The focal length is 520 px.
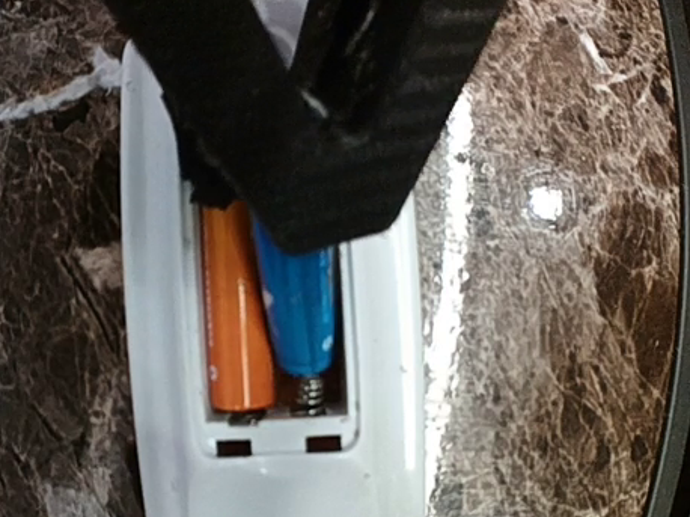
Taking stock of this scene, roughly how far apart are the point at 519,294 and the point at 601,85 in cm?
5.6

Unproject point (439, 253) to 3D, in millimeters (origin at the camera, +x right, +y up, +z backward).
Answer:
(18, 1, -100)

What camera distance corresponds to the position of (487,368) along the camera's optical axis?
0.10 meters

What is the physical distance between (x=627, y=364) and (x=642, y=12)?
0.09m

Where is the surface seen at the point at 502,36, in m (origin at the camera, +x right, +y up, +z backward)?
(0.036, 0.050, -0.107)

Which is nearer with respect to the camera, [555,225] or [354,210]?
[354,210]

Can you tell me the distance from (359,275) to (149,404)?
3.8cm

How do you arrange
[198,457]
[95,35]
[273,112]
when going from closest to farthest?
[273,112], [198,457], [95,35]

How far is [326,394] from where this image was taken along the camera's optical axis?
78mm

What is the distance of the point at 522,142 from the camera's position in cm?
10.5

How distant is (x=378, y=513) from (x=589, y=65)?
0.11 metres

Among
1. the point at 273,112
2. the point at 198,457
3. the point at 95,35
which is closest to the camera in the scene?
the point at 273,112

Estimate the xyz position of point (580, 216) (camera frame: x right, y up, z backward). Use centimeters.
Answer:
(5.2, 1.0, -10.5)

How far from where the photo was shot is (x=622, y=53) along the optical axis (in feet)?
0.37

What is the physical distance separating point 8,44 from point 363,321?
98 millimetres

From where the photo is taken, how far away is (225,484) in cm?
7.1

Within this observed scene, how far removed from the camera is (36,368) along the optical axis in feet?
0.29

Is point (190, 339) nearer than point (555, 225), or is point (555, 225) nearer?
point (190, 339)

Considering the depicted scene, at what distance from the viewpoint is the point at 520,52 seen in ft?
0.35

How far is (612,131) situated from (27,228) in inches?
5.10

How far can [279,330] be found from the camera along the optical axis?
7.5 centimetres

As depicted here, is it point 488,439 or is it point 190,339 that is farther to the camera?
point 488,439

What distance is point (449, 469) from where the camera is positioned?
96 mm
